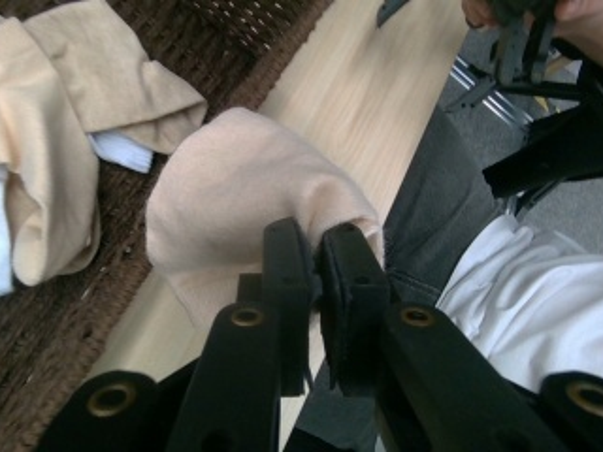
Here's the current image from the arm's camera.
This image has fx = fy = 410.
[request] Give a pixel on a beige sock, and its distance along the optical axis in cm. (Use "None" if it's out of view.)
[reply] column 247, row 200, 13.6cm
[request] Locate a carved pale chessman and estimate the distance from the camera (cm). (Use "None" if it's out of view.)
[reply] None
